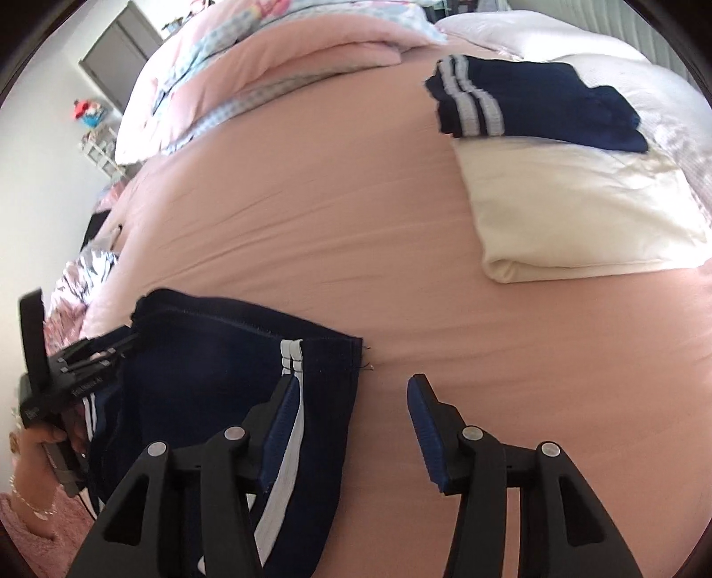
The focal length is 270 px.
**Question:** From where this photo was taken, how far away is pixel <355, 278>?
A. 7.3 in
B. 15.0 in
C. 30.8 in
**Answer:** A.

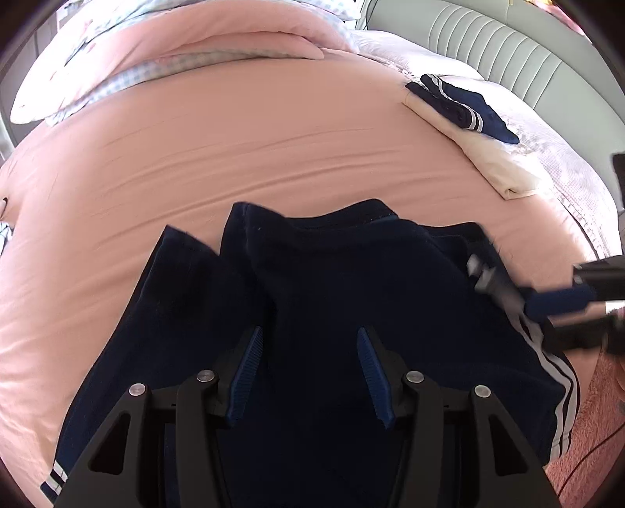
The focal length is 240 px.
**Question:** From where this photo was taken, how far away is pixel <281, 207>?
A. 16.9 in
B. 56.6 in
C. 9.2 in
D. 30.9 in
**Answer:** C.

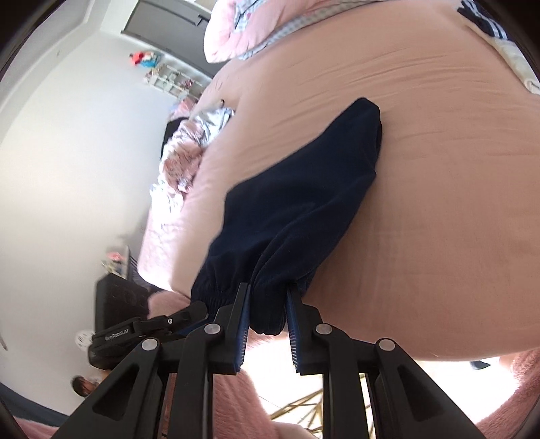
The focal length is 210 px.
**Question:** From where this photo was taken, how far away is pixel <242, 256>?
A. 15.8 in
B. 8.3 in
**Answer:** B.

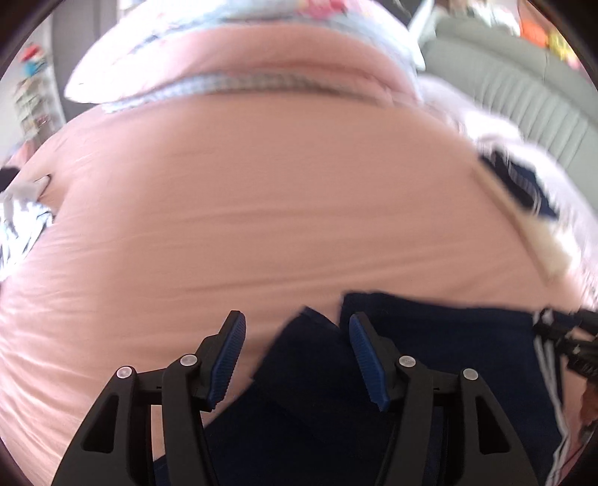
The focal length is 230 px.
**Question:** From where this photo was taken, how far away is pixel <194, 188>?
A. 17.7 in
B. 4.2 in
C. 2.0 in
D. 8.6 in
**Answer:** D.

